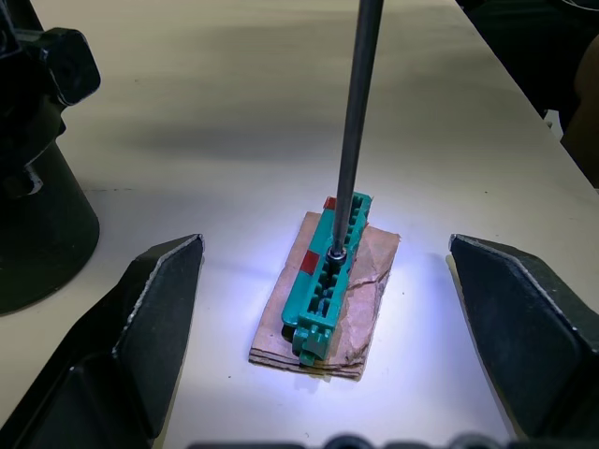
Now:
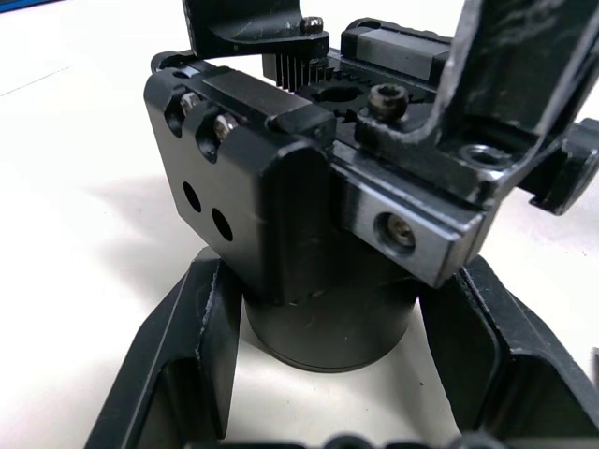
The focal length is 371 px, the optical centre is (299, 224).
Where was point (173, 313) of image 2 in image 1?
on the gripper
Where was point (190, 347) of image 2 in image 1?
on the gripper
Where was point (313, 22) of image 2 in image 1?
out of view
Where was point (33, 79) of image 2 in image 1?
out of view
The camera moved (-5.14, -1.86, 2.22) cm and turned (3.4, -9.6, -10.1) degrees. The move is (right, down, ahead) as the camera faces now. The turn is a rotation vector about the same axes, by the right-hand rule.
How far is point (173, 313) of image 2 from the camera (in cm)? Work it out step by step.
In image 1: it moves with the camera, so can't triangulate
Estimated depth ~ 6.3 cm
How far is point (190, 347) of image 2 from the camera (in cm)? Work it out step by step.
In image 1: it moves with the camera, so can't triangulate
Estimated depth ~ 5.8 cm
